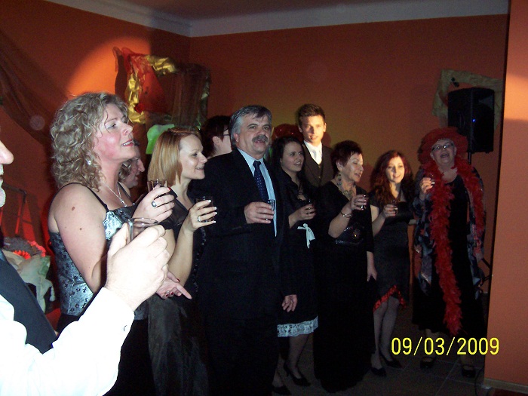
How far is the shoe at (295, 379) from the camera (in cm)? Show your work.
Opposite edges: (284, 363), (307, 387)
Physical size across the view ≈ 22.0 cm
Size in pixels = √((307 − 284)² + (387 − 363)²) = 33 px
Focal length ≈ 530 px
Depth = focal length × physical size / size in pixels = 530 × 22.0 / 33 = 353.3 cm
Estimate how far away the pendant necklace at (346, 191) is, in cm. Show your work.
Opposite edges: (336, 176), (353, 195)
Physical size across the view ≈ 16.5 cm
Size in pixels = √((353 − 336)² + (195 − 176)²) = 25 px
Depth = focal length × physical size / size in pixels = 530 × 16.5 / 25 = 349.8 cm
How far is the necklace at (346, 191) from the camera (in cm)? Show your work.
Opposite edges: (336, 176), (353, 195)
Physical size across the view ≈ 16.5 cm
Size in pixels = √((353 − 336)² + (195 − 176)²) = 25 px
Depth = focal length × physical size / size in pixels = 530 × 16.5 / 25 = 349.8 cm
